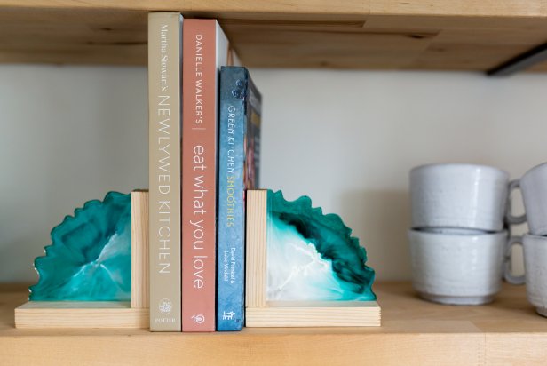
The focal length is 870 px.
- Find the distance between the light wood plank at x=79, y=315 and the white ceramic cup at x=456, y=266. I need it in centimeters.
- Around 33.9 centimeters.
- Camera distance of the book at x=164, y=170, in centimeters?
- Around 70.3 centimeters.
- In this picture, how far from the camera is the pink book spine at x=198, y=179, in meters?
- Around 0.703 meters.
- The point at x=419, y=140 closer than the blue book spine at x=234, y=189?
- No.
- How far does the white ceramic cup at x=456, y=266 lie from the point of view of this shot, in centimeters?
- Around 79.3 centimeters.
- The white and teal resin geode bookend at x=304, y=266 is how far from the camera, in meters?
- Around 0.751 meters.
